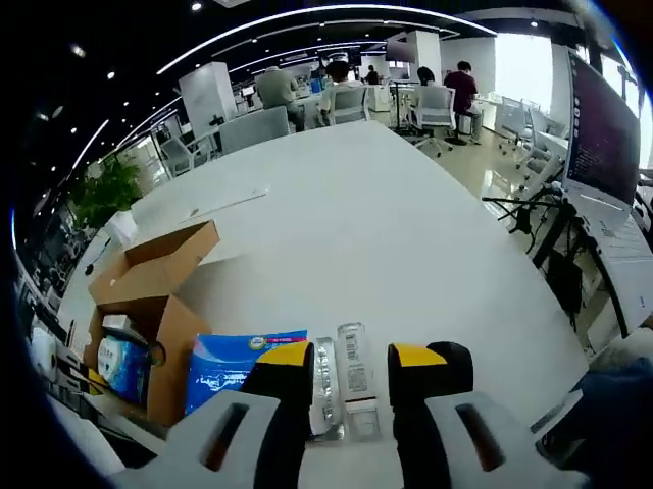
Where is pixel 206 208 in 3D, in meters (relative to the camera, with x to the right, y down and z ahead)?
(-0.391, -0.121, 0.530)

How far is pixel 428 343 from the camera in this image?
0.210 m

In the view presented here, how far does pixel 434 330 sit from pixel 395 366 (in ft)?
0.540

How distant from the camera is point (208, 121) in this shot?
147.38 inches

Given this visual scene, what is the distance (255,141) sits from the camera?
1.147m

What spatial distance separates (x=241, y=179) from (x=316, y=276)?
0.510 meters

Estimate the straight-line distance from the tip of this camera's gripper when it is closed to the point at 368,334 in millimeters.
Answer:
112

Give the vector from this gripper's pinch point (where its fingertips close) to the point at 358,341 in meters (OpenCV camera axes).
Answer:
(0.007, 0.043, 0.088)

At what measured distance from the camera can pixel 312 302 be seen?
27.3 cm

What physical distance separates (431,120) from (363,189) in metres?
2.401

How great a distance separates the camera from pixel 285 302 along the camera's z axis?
27.8 cm

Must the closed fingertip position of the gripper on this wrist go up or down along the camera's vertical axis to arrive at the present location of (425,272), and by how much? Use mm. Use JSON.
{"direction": "up", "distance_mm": 24}

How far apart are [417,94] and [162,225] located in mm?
2667

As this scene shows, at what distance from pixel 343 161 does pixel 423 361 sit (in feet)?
1.912

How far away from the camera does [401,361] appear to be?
0.083 metres

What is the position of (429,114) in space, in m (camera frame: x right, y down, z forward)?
(1.036, -1.603, 2.034)

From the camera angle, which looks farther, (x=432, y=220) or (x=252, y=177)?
(x=252, y=177)

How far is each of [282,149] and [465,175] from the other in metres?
1.935

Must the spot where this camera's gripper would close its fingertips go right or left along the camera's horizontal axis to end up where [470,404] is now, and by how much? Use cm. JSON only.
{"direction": "right", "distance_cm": 3.1}

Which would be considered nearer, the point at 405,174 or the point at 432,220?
the point at 432,220

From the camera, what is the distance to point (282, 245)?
360 mm

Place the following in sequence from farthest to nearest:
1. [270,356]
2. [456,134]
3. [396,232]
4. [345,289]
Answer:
[456,134] > [396,232] > [345,289] > [270,356]

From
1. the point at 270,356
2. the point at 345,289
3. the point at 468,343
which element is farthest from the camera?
the point at 345,289

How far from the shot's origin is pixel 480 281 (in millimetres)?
251

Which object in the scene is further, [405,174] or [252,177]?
[252,177]

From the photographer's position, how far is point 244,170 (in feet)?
2.253

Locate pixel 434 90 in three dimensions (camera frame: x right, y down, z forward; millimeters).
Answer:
(1063, -1836, 1799)
